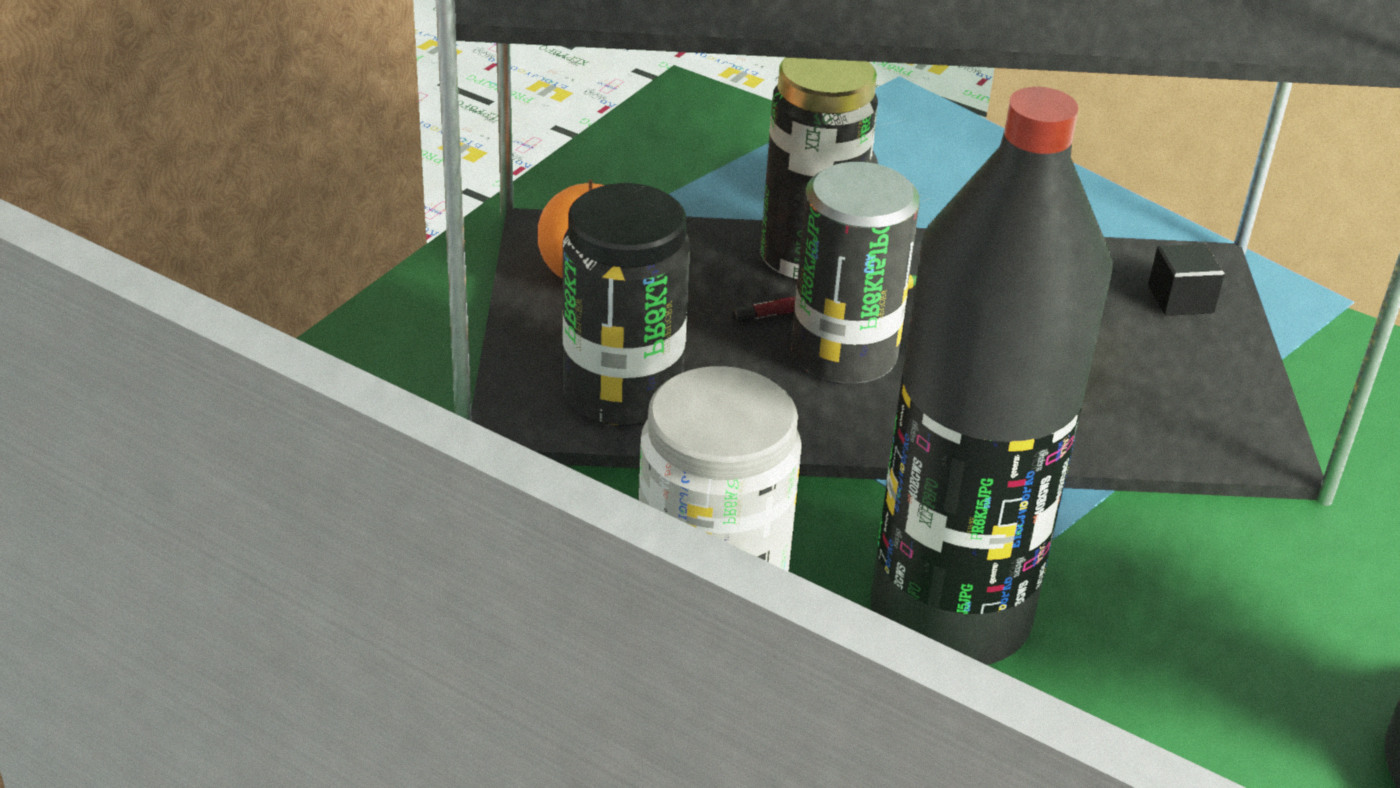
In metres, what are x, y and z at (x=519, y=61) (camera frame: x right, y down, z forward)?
(-0.285, -0.524, 2.990)

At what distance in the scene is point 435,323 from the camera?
3.921ft

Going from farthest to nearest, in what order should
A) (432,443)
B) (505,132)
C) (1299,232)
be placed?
(1299,232)
(505,132)
(432,443)

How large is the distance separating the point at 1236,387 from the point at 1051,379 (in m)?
0.339

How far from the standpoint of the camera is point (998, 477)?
0.903m

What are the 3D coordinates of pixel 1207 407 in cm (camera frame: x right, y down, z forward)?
(30.7, 0.8, 114.8)

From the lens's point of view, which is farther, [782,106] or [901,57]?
[782,106]

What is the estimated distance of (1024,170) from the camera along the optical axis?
830 millimetres

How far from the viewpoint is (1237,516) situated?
1088 mm

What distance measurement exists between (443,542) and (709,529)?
21.5 cm

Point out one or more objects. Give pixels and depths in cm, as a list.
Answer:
- can (853, 271): 109.1 cm
- block (1186, 279): 120.1 cm

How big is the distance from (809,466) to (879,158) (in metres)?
0.355

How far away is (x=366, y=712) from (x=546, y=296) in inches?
16.66

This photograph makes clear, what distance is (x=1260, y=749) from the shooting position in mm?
953

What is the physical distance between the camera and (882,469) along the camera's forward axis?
1.092 meters

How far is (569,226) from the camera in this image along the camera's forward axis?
3.431ft

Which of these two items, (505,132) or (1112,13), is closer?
(1112,13)

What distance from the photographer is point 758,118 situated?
4.616 feet
